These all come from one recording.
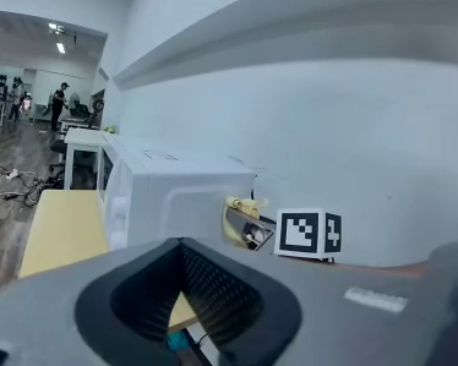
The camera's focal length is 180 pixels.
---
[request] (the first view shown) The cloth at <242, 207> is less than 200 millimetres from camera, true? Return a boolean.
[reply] False
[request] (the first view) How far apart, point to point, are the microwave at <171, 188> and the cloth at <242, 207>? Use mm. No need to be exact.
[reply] 142
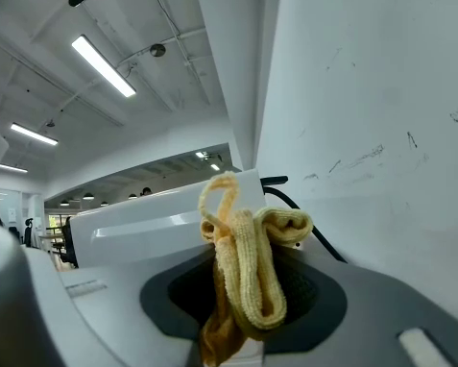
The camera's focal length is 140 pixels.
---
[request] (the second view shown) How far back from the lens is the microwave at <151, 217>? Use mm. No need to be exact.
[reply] 143
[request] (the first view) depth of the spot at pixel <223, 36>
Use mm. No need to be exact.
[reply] 656
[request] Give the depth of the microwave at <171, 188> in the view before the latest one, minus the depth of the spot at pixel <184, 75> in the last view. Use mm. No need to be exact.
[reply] -1884
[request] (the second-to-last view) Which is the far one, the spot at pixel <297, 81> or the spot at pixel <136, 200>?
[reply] spot at pixel <297, 81>
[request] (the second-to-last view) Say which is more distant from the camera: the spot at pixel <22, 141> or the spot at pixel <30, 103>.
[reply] spot at pixel <30, 103>
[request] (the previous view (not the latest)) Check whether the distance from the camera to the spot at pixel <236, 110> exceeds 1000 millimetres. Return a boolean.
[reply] False
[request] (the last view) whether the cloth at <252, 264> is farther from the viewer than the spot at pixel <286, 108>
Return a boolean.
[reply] False
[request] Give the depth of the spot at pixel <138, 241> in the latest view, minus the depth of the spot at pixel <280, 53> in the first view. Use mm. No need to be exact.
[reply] -385
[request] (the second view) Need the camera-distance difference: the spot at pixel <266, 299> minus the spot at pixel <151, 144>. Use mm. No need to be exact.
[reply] -2995
